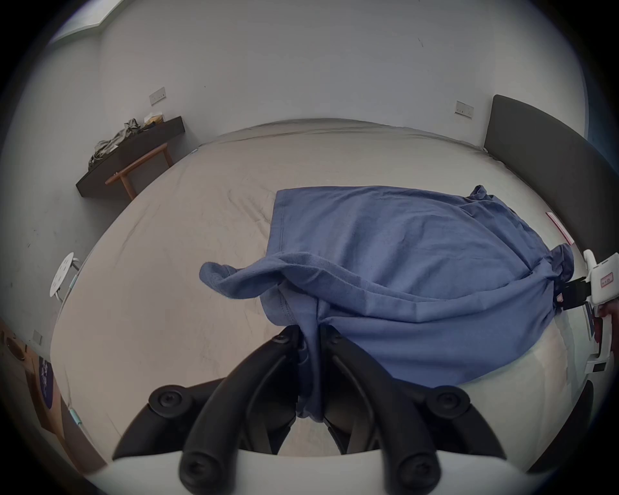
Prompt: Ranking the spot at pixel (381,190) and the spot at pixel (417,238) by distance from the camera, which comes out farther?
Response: My answer is the spot at pixel (381,190).

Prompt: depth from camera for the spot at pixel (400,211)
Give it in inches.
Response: Its depth is about 11.9 inches.

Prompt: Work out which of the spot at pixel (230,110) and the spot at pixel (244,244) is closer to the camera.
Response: Closer: the spot at pixel (244,244)

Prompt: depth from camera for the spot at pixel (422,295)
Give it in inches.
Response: Roughly 7.2 inches from the viewpoint.

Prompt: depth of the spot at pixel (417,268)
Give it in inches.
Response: The depth is 8.2 inches.

